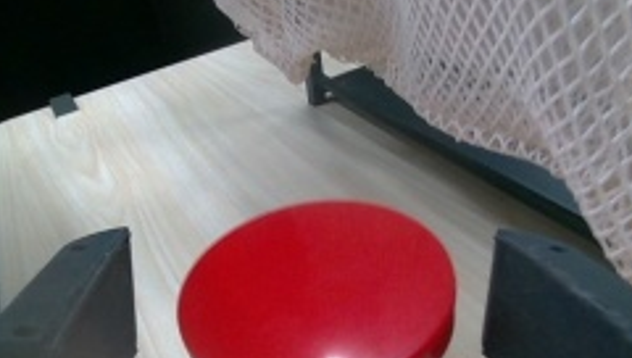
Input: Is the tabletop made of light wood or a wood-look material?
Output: Yes, the tabletop has a light wood grain.
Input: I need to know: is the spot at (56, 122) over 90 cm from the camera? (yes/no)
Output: No
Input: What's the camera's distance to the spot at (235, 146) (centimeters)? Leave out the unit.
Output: 39.4
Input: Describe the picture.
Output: A round, flat-topped red object sits between two dark gripper fingers above a light wood-grain surface, with pale mesh fabric and a dark frame behind it.
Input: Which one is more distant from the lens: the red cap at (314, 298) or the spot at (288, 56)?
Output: spot at (288, 56)
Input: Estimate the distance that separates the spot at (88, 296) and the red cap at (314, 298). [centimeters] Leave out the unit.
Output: 3.2
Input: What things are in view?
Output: A round red object, pale mesh fabric, a dark frame, a light wood-grain surface and two dark gripper fingers are in view.
